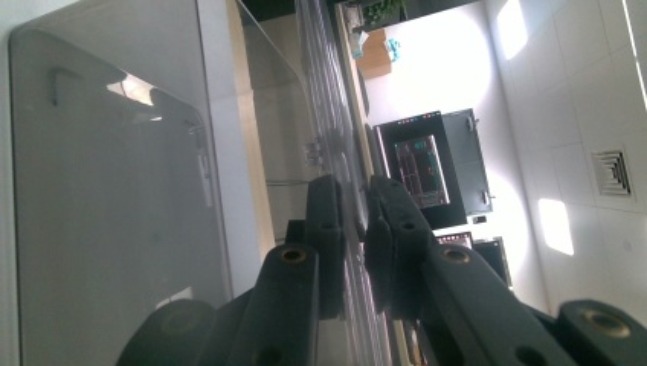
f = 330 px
**Question:** Compared with the surface at (41, 185), is the surface at (406, 78) closer to the camera?
**Answer:** No

**Question:** Compared with the surface at (560, 243), is the surface at (93, 214) closer to the camera?
**Answer:** Yes

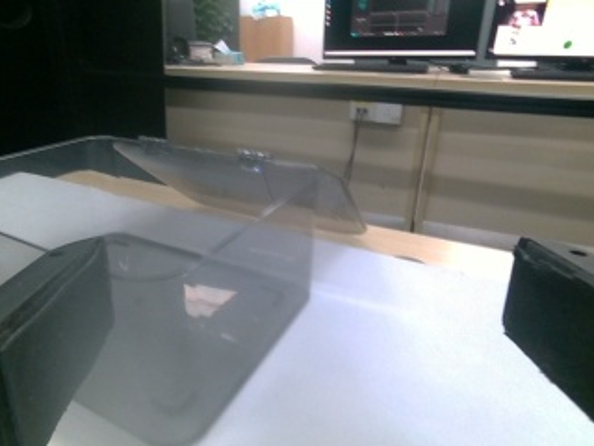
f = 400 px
**Question:** Compared with the surface at (138, 110), is the surface at (160, 394) closer to the camera?
**Answer:** Yes

**Question:** Compared with the surface at (451, 164), is the surface at (301, 331) closer to the camera?
**Answer:** Yes

